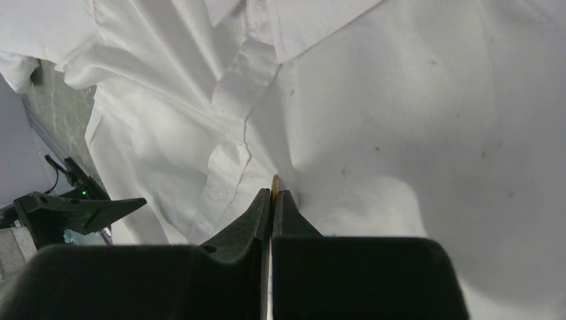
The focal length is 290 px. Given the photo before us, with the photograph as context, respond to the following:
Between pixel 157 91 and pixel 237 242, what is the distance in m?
0.219

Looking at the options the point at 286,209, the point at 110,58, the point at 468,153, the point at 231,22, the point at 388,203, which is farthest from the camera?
the point at 110,58

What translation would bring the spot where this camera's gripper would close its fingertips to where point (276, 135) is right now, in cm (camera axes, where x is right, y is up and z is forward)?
(-0.2, 3.4, 4.2)

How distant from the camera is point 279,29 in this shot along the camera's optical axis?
166 millimetres

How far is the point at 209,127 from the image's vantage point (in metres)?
0.240

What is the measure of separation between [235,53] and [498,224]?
180 mm

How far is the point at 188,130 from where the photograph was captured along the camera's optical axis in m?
0.261

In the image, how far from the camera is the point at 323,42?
15.4 cm

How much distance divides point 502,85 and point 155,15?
0.763ft

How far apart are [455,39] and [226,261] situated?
12.8 centimetres

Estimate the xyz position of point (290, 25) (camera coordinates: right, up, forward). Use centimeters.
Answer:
(0.1, 7.4, 16.1)

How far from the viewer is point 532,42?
0.344ft

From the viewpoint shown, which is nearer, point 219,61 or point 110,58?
point 219,61

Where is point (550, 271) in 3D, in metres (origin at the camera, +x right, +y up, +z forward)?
(0.115, -0.049, 0.126)

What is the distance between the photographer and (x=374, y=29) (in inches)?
5.38

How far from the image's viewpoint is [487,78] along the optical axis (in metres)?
0.118

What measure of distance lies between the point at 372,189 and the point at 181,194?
216mm

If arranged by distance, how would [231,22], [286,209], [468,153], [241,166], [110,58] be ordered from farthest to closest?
1. [110,58]
2. [241,166]
3. [231,22]
4. [468,153]
5. [286,209]

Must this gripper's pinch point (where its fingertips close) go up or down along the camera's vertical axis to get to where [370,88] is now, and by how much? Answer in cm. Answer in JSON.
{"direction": "up", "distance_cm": 5.5}

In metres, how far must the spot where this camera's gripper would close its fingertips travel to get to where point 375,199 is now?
0.061

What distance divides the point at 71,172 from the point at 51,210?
0.333 m

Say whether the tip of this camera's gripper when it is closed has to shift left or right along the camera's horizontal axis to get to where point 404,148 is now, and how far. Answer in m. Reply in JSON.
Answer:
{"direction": "right", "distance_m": 0.065}

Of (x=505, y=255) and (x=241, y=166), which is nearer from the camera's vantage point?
(x=505, y=255)

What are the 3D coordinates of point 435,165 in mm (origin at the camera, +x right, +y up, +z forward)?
(73, -3, 143)

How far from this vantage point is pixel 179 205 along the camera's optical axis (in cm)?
31.8

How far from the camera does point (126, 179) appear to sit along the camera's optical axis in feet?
1.181

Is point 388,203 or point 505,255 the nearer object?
point 505,255
